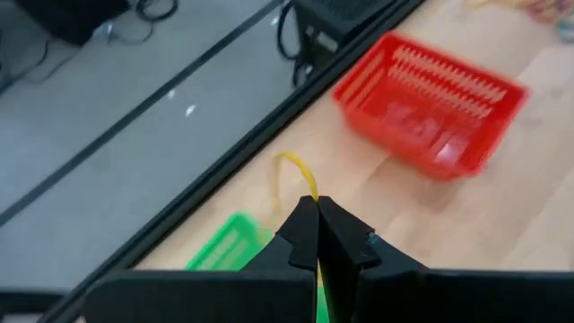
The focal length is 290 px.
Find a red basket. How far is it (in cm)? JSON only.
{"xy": [433, 108], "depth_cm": 33.2}
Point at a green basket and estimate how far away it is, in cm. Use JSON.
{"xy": [238, 241], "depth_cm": 27.5}
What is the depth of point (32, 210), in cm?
135.6
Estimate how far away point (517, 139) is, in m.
0.306
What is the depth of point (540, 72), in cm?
33.5
